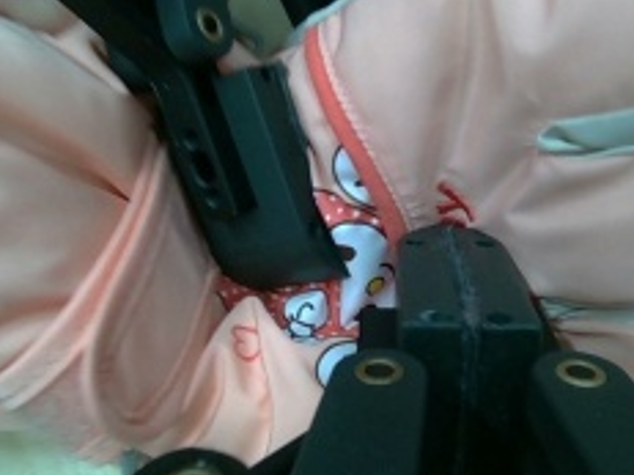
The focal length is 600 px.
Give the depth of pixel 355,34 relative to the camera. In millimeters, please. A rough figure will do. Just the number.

99

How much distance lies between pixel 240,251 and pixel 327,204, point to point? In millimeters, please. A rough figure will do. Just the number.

20

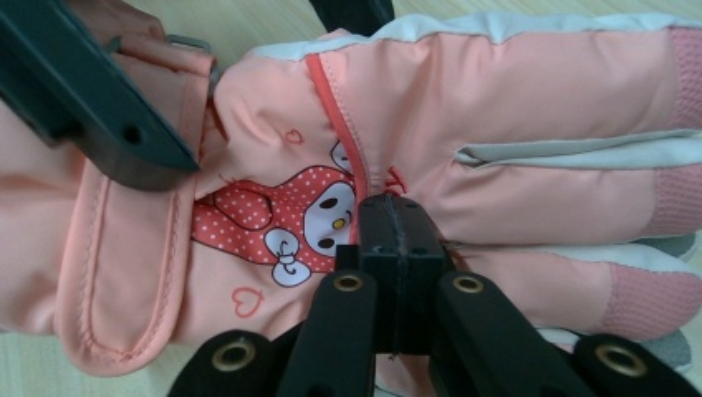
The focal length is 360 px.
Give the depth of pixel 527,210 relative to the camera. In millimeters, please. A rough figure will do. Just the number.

90

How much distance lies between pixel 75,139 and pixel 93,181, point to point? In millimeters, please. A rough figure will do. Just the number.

19

